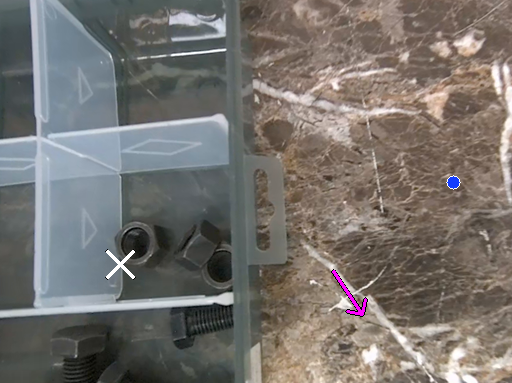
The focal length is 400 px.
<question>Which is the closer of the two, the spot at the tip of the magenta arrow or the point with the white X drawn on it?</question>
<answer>The spot at the tip of the magenta arrow</answer>
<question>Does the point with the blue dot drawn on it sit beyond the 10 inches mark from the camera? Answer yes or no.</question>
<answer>No</answer>
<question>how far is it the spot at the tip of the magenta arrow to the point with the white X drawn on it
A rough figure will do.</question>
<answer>5 inches</answer>
